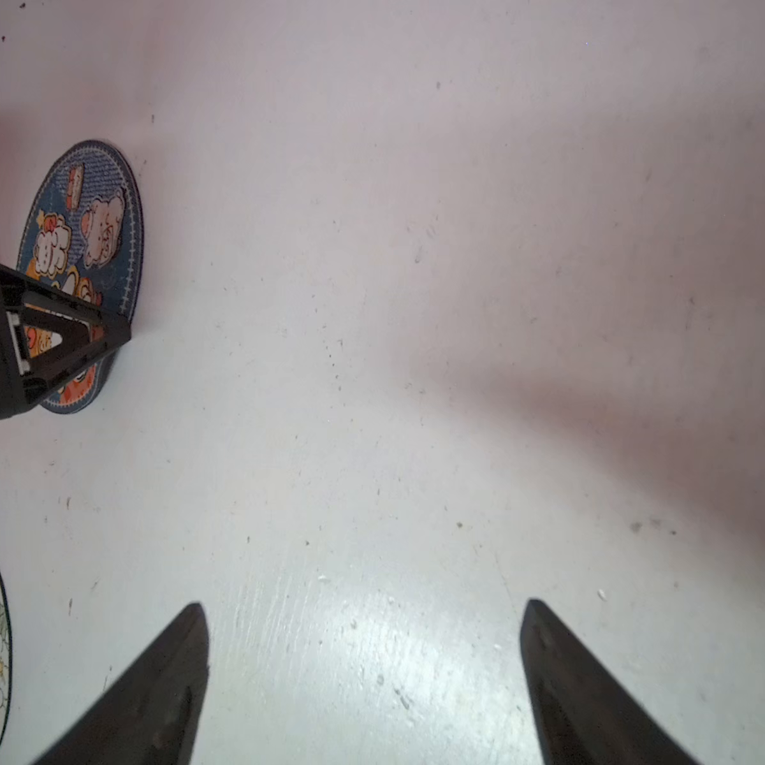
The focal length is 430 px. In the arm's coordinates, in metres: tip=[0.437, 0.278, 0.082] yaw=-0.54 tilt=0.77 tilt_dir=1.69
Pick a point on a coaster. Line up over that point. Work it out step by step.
Coaster: at (80, 250)
Going straight down, the gripper lands at: (468, 557)
Offset right in the picture ≈ -0.284 m
Offset up in the picture ≈ 0.163 m
Picture right, in the arm's axes = (cos(yaw), sin(yaw)) = (cos(-0.54), sin(-0.54)) = (0.858, -0.514)
Picture up, in the arm's axes = (-sin(yaw), cos(yaw)) = (0.514, 0.858)
Move = offset right * picture right + offset up * picture up = -0.284 * (0.858, -0.514) + 0.163 * (0.514, 0.858) = (-0.160, 0.286) m
Goal = tip + move = (0.437, 0.278) + (-0.160, 0.286) = (0.277, 0.564) m
Distance to move = sqrt((-0.160)^2 + 0.286^2) = 0.328 m
Already lined up (within 0.02 m)? 0.328 >= 0.02, so no
